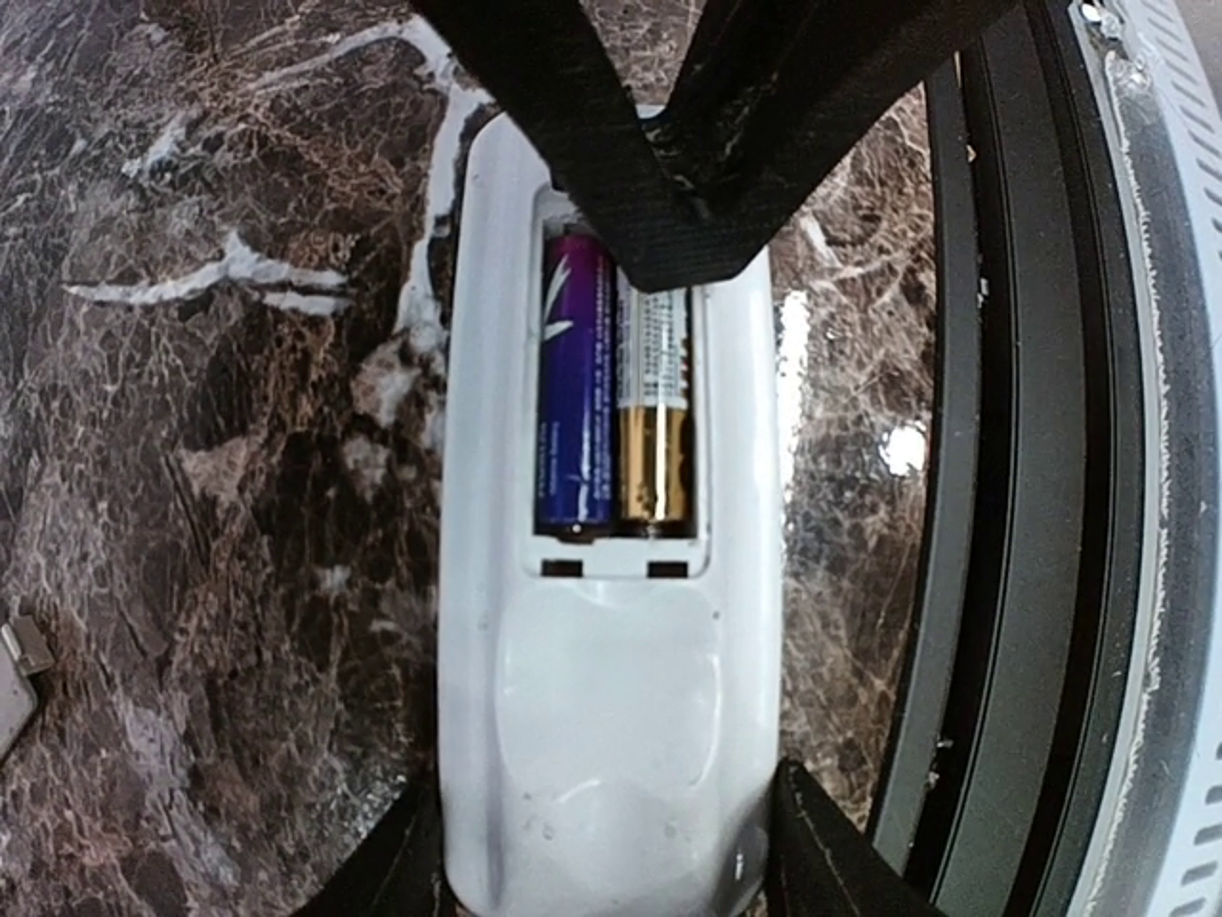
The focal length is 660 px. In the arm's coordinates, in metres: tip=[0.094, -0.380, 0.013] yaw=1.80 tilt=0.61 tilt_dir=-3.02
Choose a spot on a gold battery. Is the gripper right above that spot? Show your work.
Gold battery: at (655, 329)
Spot straight below the gripper: (610, 808)
Error right in the image ≈ 0.006 m
Error up in the image ≈ 0.070 m
Image right, in the arm's axes = (cos(yaw), sin(yaw)) = (cos(1.80), sin(1.80)) = (-0.227, 0.974)
Image up, in the arm's axes = (-sin(yaw), cos(yaw)) = (-0.974, -0.227)
Move = error right · image right + error up · image up = 0.006 · (-0.227, 0.974) + 0.070 · (-0.974, -0.227) = (-0.070, -0.010) m
New position = tip + move = (0.094, -0.380) + (-0.070, -0.010) = (0.024, -0.390) m
Length of the move = √((-0.070)² + (-0.010)²) = 0.071 m
Lined up (within 0.02 m)? 0.071 ≥ 0.02, so no
